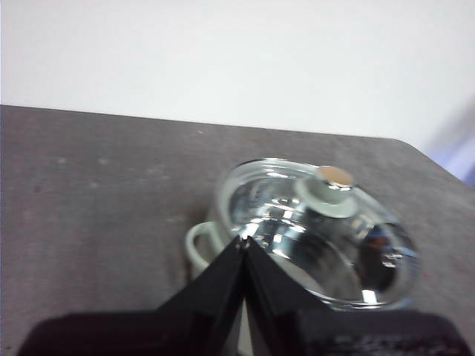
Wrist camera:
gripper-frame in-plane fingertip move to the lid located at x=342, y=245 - right 13.9 cm / down 18.1 cm
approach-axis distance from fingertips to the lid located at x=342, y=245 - 29.4 cm
